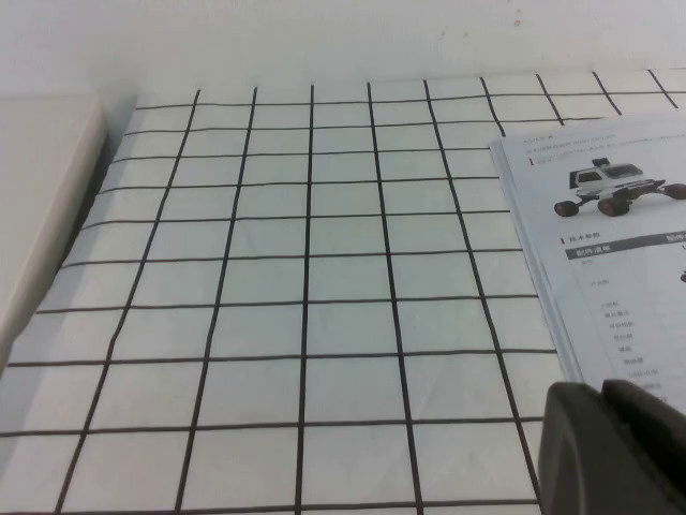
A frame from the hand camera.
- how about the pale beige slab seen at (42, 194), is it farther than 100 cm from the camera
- No
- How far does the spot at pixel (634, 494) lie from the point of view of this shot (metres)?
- Roughly 0.077 m
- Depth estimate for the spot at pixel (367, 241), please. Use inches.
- Roughly 15.4 in
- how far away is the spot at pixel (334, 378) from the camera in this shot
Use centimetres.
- Roughly 31.1 cm
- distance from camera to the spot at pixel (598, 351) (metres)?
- Roughly 0.314 m
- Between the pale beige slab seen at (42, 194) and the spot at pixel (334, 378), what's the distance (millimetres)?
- Roughly 270 mm
